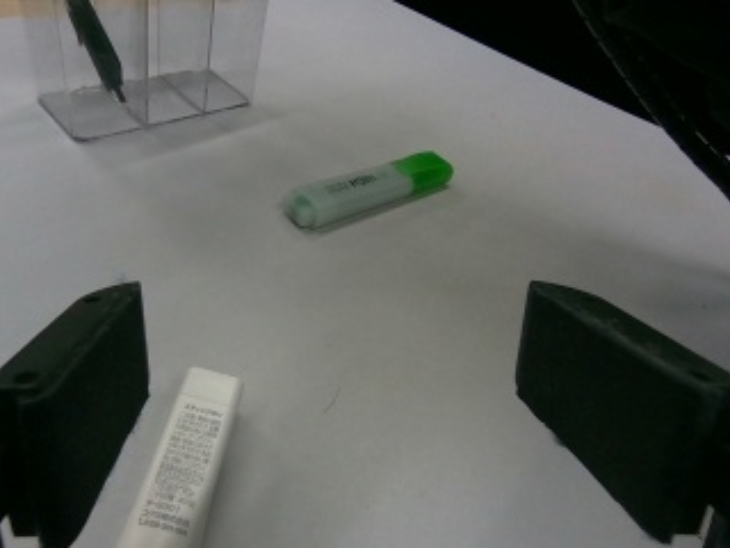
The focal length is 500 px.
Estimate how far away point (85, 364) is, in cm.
7.2
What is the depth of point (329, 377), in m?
0.198
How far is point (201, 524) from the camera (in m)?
0.134
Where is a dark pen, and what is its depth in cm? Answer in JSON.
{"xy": [94, 46], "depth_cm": 24.5}
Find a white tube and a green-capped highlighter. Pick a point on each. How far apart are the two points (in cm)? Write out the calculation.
White tube: pixel (185, 457), depth ≈ 14.3 cm
Green-capped highlighter: pixel (368, 190), depth ≈ 27.5 cm
Difference in the image plane ≈ 12.3 cm
Depth difference = 27.5 - 14.3 = 13.2 cm
Straight-line distance = √(difference in the image plane² + depth difference²) = √(12.3² + 13.2²) = 18.0 cm
